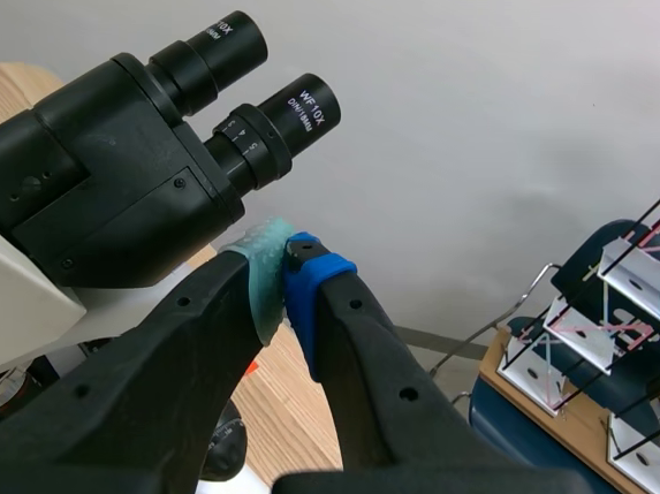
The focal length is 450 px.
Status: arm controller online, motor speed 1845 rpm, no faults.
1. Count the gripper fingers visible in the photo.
Two gripper fingers.
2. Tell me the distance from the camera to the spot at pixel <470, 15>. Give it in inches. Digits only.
35.7
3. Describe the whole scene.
A dark gripper with teal and blue material at its tips reaches over a light wooden surface beside a black and white microscope. Behind it is a plain pale wall, and on the right there are dark blue chairs and a structure of white plates, black rods and pink pieces.
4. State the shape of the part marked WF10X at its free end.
It is cylindrical, with a round end.
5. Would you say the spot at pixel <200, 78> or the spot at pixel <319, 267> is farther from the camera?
spot at pixel <200, 78>
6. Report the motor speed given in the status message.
1845 rpm
